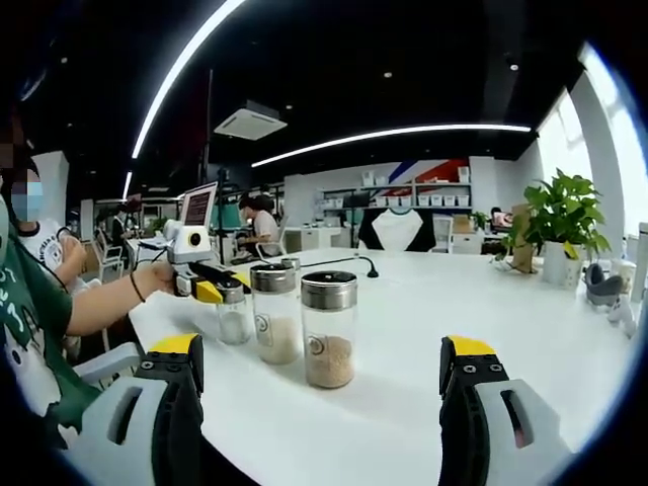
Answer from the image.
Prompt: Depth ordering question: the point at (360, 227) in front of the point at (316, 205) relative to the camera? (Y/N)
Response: Y

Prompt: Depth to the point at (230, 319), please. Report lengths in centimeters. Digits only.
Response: 27

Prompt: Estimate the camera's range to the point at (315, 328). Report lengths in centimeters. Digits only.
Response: 18

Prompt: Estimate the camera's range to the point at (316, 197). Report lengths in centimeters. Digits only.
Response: 594

